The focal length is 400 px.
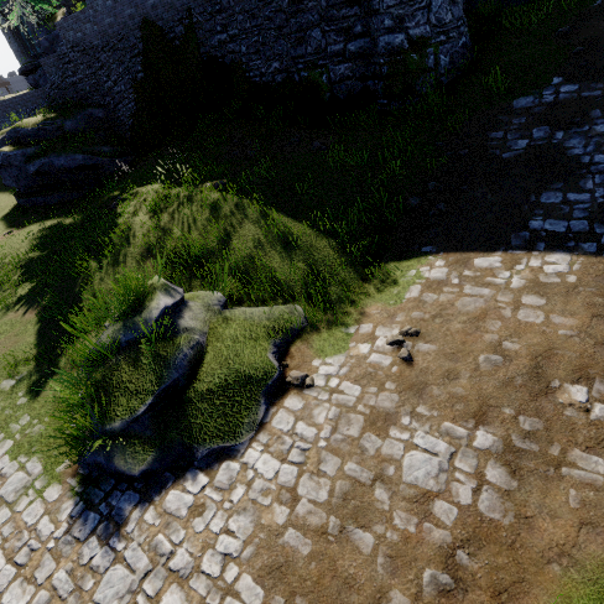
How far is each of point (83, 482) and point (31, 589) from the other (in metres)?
1.33

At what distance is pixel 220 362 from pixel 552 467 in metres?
4.57

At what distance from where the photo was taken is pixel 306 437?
19.0 ft

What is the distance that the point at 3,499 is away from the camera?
609 cm

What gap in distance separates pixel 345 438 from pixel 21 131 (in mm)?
21650

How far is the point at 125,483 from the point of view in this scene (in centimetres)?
589

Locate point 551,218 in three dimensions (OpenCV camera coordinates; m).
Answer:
(4.36, -1.51, 7.33)

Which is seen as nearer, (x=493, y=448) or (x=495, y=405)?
(x=493, y=448)

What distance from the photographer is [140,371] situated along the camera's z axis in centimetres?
629

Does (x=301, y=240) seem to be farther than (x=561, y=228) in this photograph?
Yes

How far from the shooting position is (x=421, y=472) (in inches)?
200

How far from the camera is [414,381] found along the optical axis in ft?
19.6

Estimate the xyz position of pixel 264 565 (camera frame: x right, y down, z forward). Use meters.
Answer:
(-0.46, 2.96, 4.77)

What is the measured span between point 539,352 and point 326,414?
9.85 feet

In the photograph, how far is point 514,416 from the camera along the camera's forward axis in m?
5.25

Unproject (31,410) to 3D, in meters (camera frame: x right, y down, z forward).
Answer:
(-5.29, 2.10, 7.48)

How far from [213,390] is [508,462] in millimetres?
4003

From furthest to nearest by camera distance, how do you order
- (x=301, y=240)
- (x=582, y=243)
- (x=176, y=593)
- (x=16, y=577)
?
(x=301, y=240) > (x=582, y=243) > (x=16, y=577) > (x=176, y=593)

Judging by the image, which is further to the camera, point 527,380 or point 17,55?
point 17,55

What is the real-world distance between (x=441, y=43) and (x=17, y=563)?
13.8 meters

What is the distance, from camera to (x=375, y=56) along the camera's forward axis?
442 inches

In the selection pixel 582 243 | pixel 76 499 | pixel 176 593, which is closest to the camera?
pixel 176 593

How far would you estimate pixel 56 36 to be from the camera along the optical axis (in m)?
18.0
